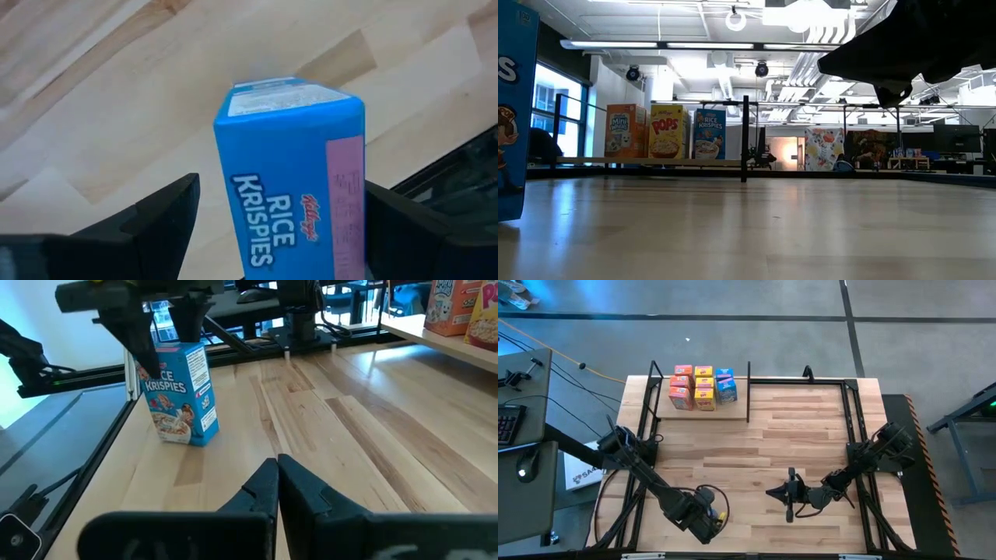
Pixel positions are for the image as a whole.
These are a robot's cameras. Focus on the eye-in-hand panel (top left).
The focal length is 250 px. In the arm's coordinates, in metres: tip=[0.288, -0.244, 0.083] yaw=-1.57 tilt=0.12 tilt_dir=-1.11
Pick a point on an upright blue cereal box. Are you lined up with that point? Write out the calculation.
Upright blue cereal box: pixel (292, 168)
Going straight down, the gripper lands at: (274, 186)
Error right in the image ~ 0.000 m
Error up in the image ~ 0.020 m
Image right, in the arm's axes = (cos(yaw), sin(yaw)) = (cos(-1.57), sin(-1.57)) = (0.001, -1.000)
Image up, in the arm's axes = (-sin(yaw), cos(yaw)) = (1.000, 0.001)
Move = error right * image right + error up * image up = 0.000 * (0.001, -1.000) + 0.020 * (1.000, 0.001) = (0.020, 0.000) m
New position = tip + move = (0.288, -0.244) + (0.020, 0.000) = (0.308, -0.244) m
Length of the move = sqrt(0.020**2 + 0.000**2) = 0.02000 m
Lined up (within 0.02 m)? 0.02000 >= 0.02, so no
